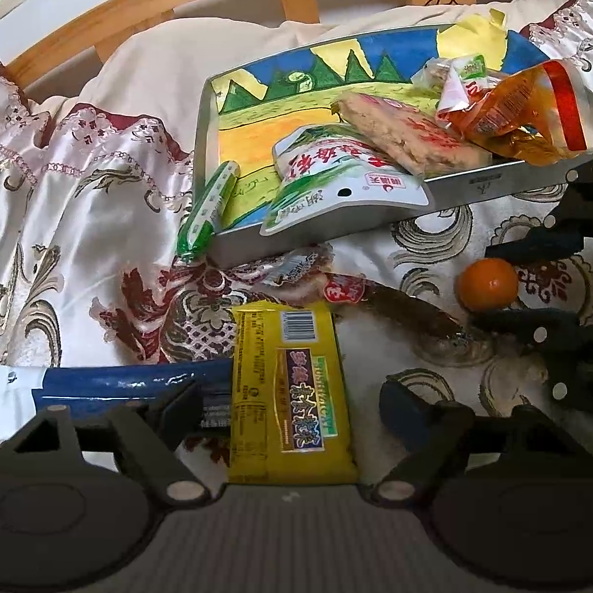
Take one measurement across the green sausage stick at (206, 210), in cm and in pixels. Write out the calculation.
True span ≈ 1.8 cm
Opposite edges: (195, 204), (221, 219)
Span in pixels = sqrt((221 - 195)^2 + (219 - 204)^2) = 30 px
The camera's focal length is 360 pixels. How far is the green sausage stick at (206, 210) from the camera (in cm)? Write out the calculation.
Distance from the camera = focal length * true span / span in pixels = 360 * 1.8 / 30 = 21.6 cm
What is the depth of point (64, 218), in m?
0.218
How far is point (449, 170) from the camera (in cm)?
19.0
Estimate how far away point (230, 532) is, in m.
0.049
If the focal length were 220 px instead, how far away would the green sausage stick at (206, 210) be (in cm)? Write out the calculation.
Distance from the camera = focal length * true span / span in pixels = 220 * 1.8 / 30 = 13.2 cm
